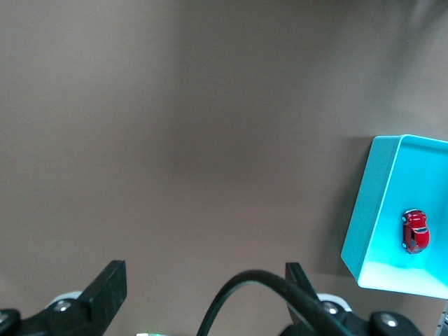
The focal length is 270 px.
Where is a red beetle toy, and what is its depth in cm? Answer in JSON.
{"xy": [414, 231], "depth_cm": 57.5}
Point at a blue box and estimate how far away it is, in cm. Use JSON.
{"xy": [370, 210], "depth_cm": 51.7}
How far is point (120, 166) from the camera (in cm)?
55.6
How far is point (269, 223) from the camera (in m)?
0.592
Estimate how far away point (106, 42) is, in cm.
50.8
